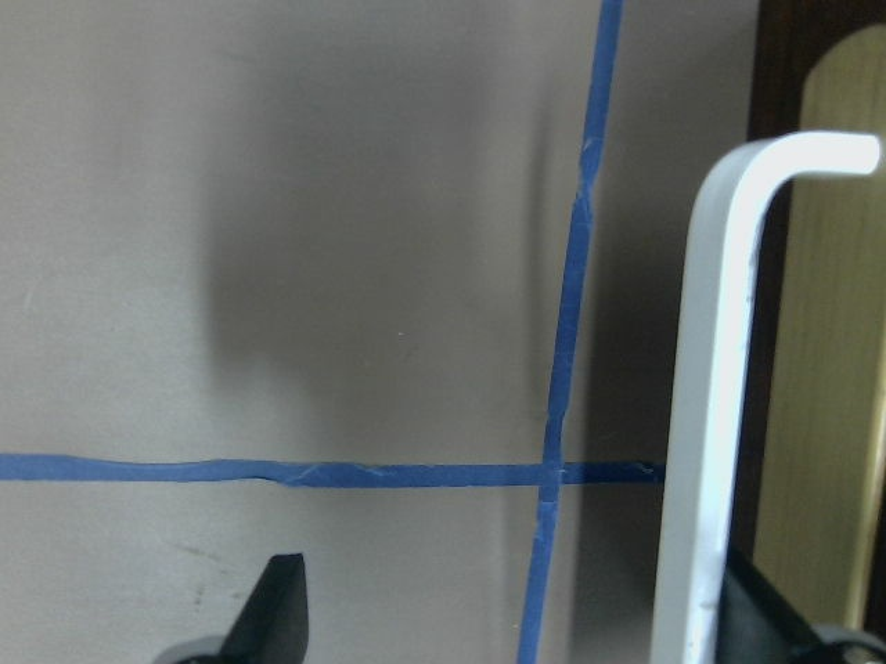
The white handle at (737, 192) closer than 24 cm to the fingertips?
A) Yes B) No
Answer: A)
